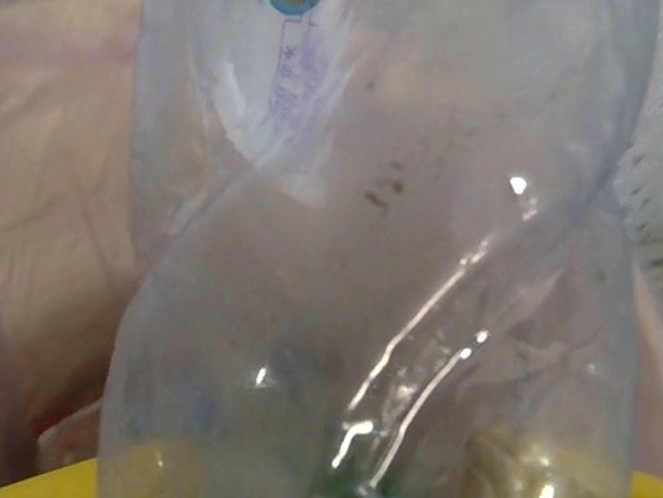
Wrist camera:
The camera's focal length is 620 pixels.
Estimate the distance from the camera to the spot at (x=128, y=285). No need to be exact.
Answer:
The spot at (x=128, y=285) is at a depth of 0.34 metres.
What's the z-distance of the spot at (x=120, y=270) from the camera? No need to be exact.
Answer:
Relative to the camera, the spot at (x=120, y=270) sits at a depth of 0.33 metres.
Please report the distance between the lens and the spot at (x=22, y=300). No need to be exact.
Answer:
The z-distance from the camera to the spot at (x=22, y=300) is 0.29 metres.
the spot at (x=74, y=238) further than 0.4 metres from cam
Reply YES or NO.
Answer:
NO.
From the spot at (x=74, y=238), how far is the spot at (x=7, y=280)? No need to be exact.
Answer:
Going straight from the spot at (x=74, y=238) to the spot at (x=7, y=280) covers 0.03 metres.
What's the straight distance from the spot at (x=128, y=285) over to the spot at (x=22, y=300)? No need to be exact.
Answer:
As the crow flies, the spot at (x=128, y=285) to the spot at (x=22, y=300) is 0.06 metres.
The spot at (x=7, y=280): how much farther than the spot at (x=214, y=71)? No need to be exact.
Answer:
Relative to the camera, the spot at (x=7, y=280) is deeper than the spot at (x=214, y=71) by 0.11 metres.
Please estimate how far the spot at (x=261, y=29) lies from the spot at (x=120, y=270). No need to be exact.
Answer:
In the real scene, the spot at (x=261, y=29) and the spot at (x=120, y=270) are separated by 0.20 metres, point to point.
